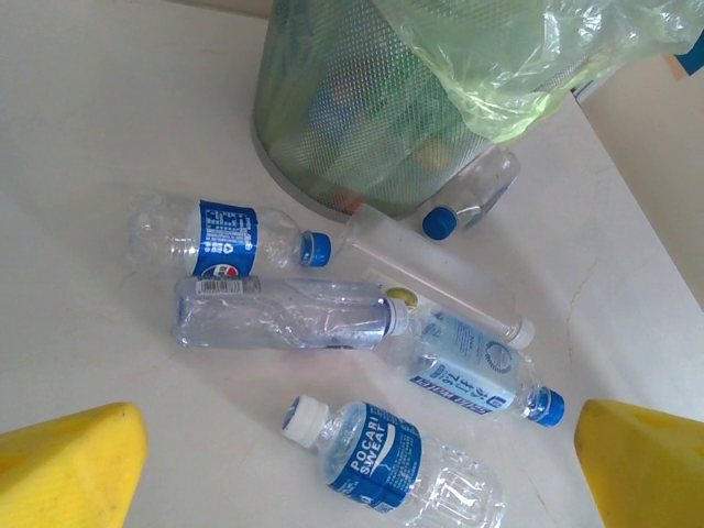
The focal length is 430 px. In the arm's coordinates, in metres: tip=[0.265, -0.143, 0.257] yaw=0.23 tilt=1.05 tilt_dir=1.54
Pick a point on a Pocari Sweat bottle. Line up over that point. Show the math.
Pocari Sweat bottle: pixel (377, 461)
Going straight down, the gripper lands at: (208, 491)
Offset right in the image: about 0.094 m
Offset up in the image: about 0.016 m
Image right, in the arm's axes = (cos(yaw), sin(yaw)) = (cos(0.23), sin(0.23)) = (0.974, 0.228)
Image up, in the arm's axes = (-sin(yaw), cos(yaw)) = (-0.228, 0.974)
Move = offset right * image right + offset up * image up = 0.094 * (0.974, 0.228) + 0.016 * (-0.228, 0.974) = (0.088, 0.037) m
Goal = tip + move = (0.265, -0.143) + (0.088, 0.037) = (0.353, -0.106) m
Distance to move = sqrt(0.088^2 + 0.037^2) = 0.095 m
Lined up already (within 0.02 m)? 0.095 >= 0.02, so no
